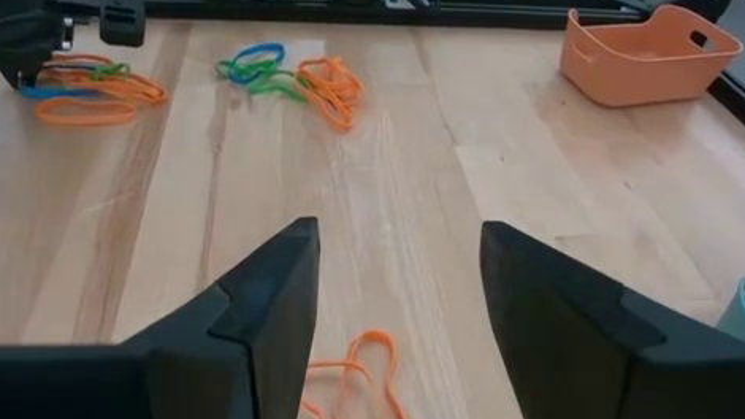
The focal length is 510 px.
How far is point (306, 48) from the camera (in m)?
0.526
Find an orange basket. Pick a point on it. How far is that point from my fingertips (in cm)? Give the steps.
Where the fingertips would meet: pixel (405, 238), depth: about 10.9 cm
Orange basket: pixel (649, 62), depth: about 45.5 cm
Ahead = object depth - fingertip depth = 45.5 - 10.9 = 34.6 cm
Right of the fingertips: about 25.2 cm
Down from the fingertips: about -9.7 cm
Total distance = sqrt(ahead^2 + right^2 + down^2) = sqrt(34.6^2 + 25.2^2 + (-9.7)^2) = 43.9 cm
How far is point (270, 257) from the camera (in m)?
0.083
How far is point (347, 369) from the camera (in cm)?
27.4
